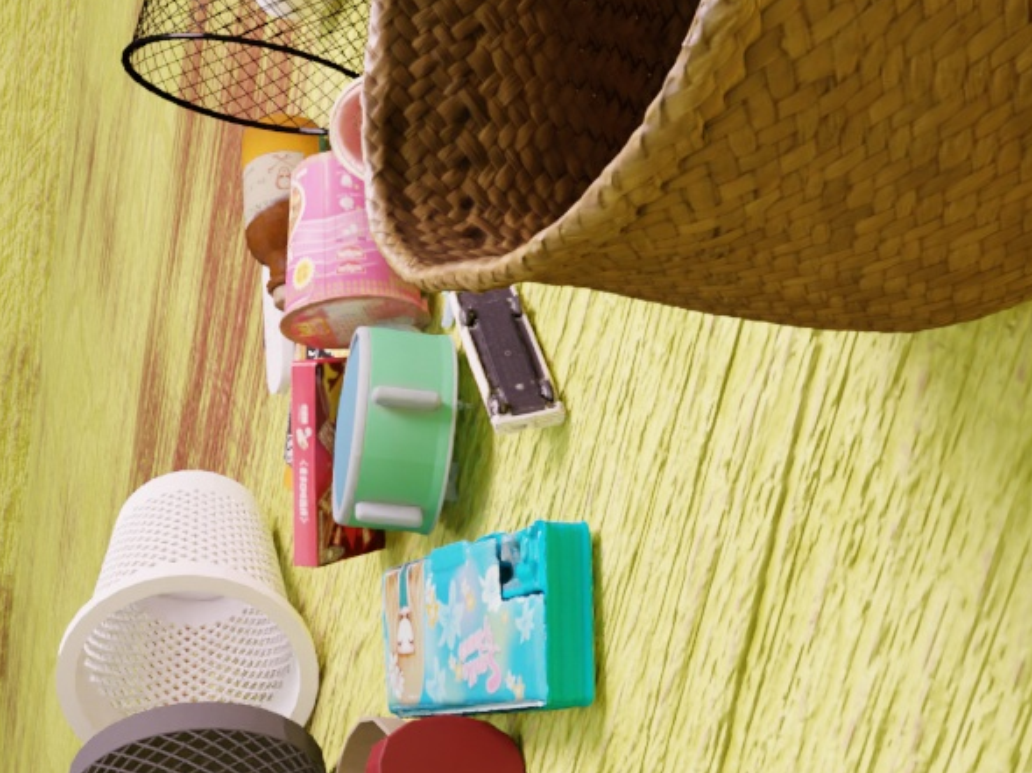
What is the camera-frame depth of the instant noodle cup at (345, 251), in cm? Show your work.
Edges: (332, 150), (332, 349)
True span parallel to the image plane ≈ 13.0 cm
Span in pixels = 349 − 150 = 199 px
Focal length ≈ 1610 px
Depth = focal length × true span / span in pixels = 1610 × 13.0 / 199 = 105.2 cm
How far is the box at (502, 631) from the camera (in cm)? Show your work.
Edges: (382, 619), (595, 619)
True span parallel to the image plane ≈ 11.6 cm
Span in pixels = 595 − 382 = 213 px
Depth = focal length × true span / span in pixels = 1610 × 11.6 / 213 = 87.7 cm
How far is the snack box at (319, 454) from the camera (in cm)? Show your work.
Edges: (296, 360), (340, 561)
True span parallel to the image plane ≈ 13.5 cm
Span in pixels = √((340 − 296)² + (561 − 360)²) = 206 px
Depth = focal length × true span / span in pixels = 1610 × 13.5 / 206 = 105.5 cm
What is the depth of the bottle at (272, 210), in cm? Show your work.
Edges: (286, 132), (270, 293)
True span parallel to the image plane ≈ 12.8 cm
Span in pixels = √((286 − 270)² + (293 − 132)²) = 162 px
Depth = focal length × true span / span in pixels = 1610 × 12.8 / 162 = 127.2 cm
